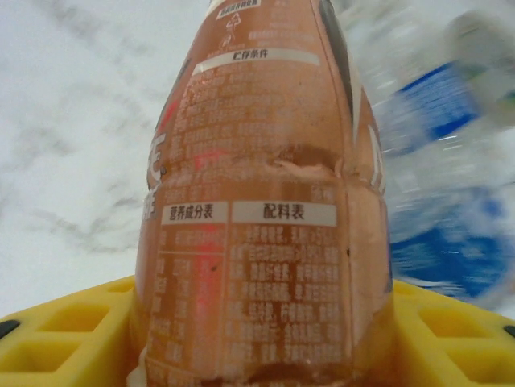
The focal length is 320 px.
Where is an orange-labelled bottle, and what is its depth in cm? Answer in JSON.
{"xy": [263, 276], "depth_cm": 5.6}
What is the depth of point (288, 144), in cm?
6.3
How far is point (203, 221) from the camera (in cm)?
6.0
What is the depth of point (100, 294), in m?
0.077
